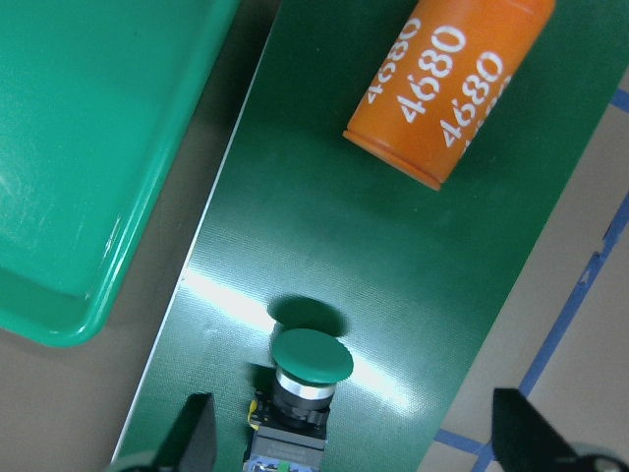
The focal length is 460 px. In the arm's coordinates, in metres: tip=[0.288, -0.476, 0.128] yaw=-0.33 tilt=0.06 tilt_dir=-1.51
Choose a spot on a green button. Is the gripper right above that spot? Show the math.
Green button: at (309, 354)
Spot straight below the gripper: (338, 338)
Error right in the image ~ -0.014 m
Error up in the image ~ -0.004 m
Image right, in the arm's axes = (cos(yaw), sin(yaw)) = (cos(-0.33), sin(-0.33)) = (0.946, -0.324)
Image up, in the arm's axes = (-sin(yaw), cos(yaw)) = (0.324, 0.946)
Move = error right * image right + error up * image up = -0.014 * (0.946, -0.324) + (-0.004) * (0.324, 0.946) = (-0.015, 0.001) m
New position = tip + move = (0.288, -0.476) + (-0.015, 0.001) = (0.273, -0.475) m
Distance to move = sqrt((-0.015)**2 + 0.001**2) = 0.015 m
Lined up (within 0.02 m)? 0.015 < 0.02, so yes
